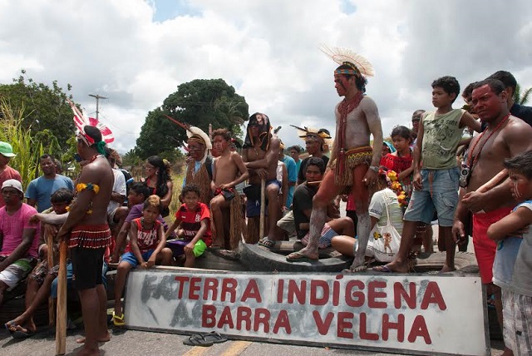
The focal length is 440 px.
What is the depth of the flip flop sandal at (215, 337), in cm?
421.1
